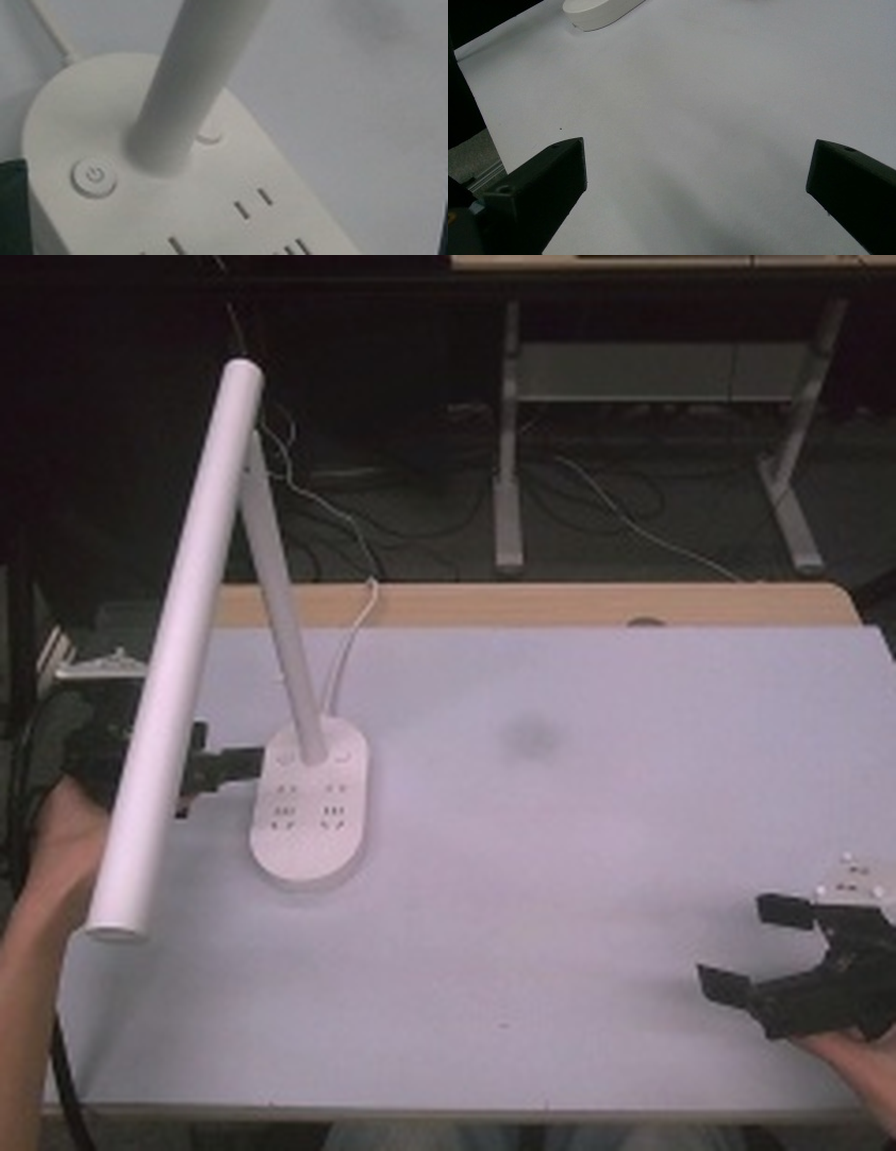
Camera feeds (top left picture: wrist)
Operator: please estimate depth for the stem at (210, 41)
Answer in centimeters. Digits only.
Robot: 15.5
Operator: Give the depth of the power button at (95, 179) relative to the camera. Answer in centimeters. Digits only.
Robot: 19.1
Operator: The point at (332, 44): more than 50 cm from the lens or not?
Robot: Nope.
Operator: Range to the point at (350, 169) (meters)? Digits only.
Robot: 0.284
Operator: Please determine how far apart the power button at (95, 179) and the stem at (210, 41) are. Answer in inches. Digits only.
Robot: 2.7
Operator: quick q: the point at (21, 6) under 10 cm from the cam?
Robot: Nope.
